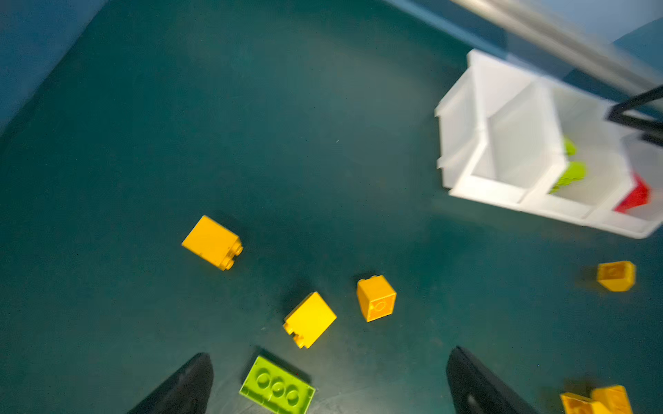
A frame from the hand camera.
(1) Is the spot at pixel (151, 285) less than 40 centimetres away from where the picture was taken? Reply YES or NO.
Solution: YES
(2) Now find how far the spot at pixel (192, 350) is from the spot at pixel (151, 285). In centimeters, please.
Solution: 7.0 centimetres
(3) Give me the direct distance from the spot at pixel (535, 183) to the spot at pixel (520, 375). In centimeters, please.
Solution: 23.1 centimetres
